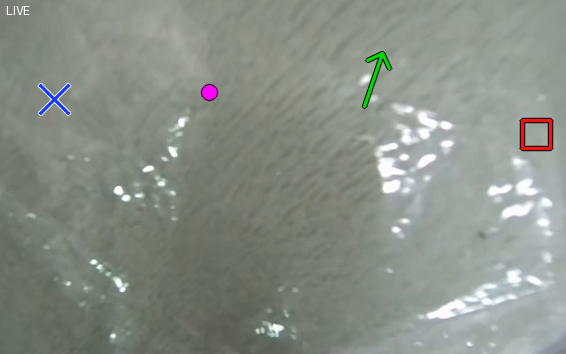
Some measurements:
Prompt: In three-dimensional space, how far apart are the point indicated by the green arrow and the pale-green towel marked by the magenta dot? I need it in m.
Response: Roughly 0.029m.

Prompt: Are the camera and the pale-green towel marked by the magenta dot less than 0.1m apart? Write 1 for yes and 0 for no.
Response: 1

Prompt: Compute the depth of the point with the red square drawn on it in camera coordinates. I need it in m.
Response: Roughly 0.075m.

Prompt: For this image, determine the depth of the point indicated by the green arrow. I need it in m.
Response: Roughly 0.065m.

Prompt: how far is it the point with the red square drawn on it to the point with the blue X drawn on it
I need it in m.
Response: Roughly 0.083m.

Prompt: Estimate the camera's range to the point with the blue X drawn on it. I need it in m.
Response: Roughly 0.058m.

